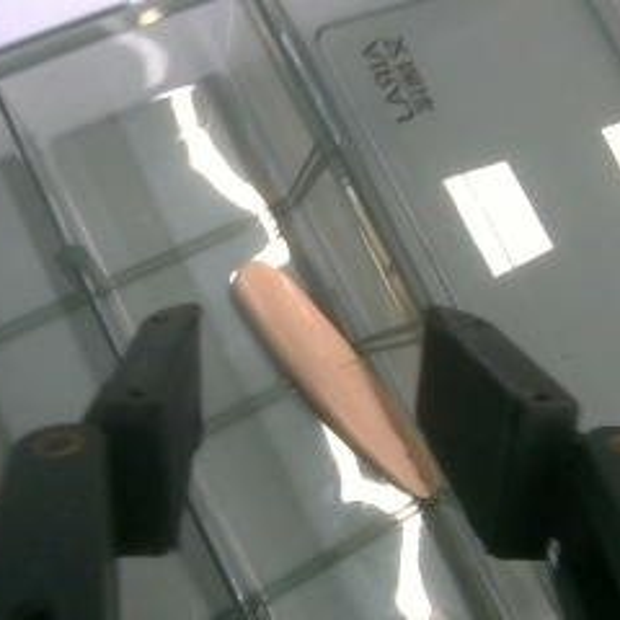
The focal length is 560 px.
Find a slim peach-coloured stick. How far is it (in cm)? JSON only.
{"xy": [347, 393], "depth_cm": 15.6}
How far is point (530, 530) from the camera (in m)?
0.071
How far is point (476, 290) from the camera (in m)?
0.164
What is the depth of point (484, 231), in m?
0.167
